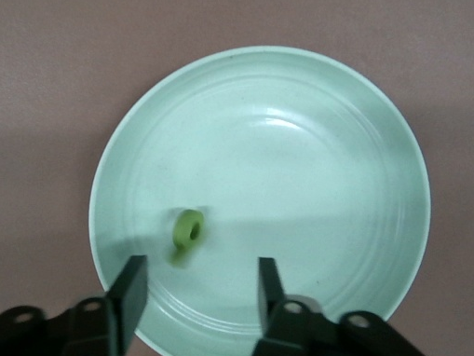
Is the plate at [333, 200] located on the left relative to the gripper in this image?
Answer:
No.
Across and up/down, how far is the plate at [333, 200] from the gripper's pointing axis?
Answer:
Right 3.1 inches / up 0.9 inches.
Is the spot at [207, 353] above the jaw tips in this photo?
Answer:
No.
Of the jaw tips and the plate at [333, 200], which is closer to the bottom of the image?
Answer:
The jaw tips.
